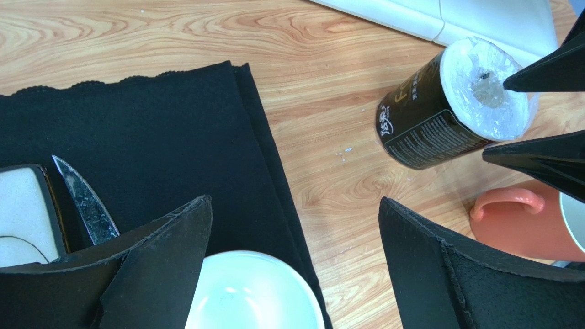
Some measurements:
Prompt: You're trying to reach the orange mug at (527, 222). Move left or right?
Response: right

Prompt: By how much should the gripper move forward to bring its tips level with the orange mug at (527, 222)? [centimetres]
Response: 6

